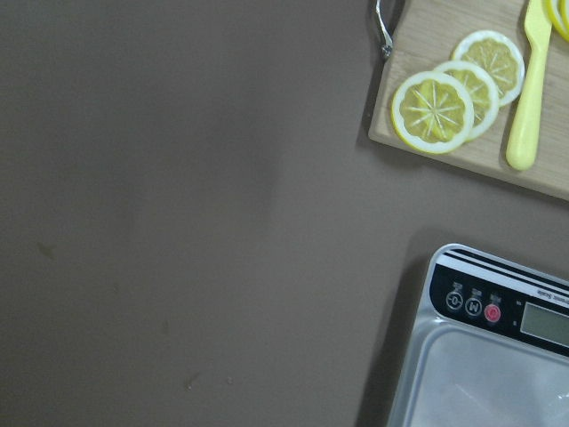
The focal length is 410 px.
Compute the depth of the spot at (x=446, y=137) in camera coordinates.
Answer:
Roughly 0.292 m
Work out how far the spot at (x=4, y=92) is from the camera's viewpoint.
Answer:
Roughly 0.280 m
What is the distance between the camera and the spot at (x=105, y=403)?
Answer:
Roughly 0.272 m
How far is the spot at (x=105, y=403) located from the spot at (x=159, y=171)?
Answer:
Roughly 0.159 m
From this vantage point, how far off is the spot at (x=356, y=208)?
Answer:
Roughly 0.303 m
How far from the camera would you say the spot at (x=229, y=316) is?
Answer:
Roughly 0.286 m
